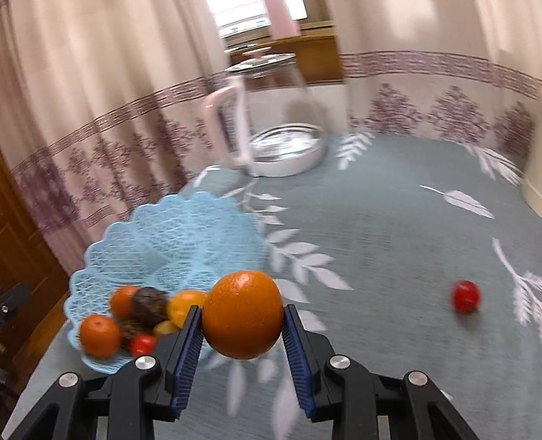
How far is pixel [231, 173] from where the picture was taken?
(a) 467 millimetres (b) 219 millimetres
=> a
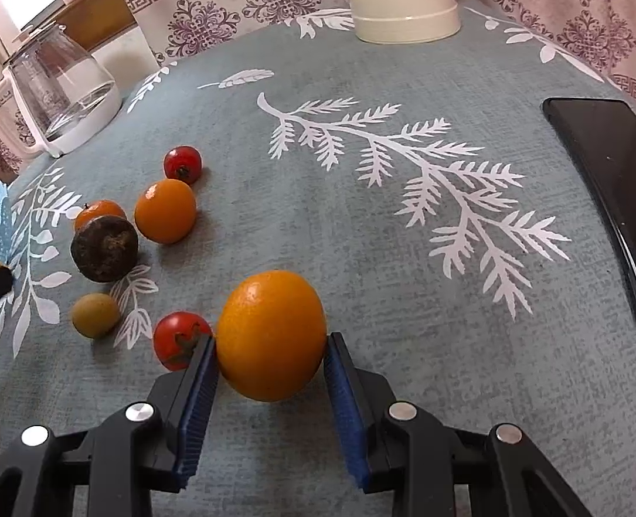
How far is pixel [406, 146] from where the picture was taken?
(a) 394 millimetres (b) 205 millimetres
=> b
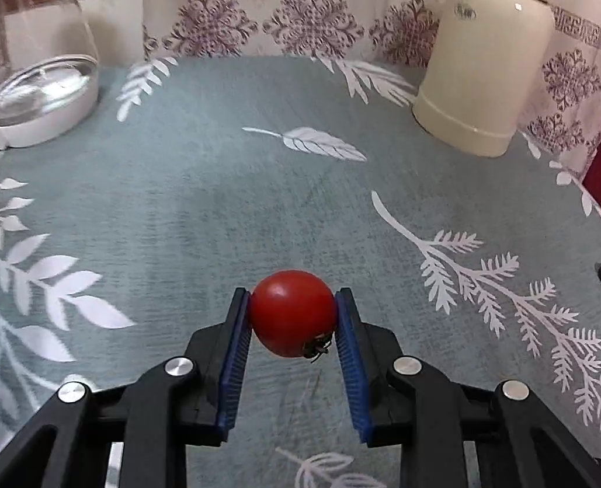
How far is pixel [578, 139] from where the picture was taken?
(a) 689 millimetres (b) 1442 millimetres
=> a
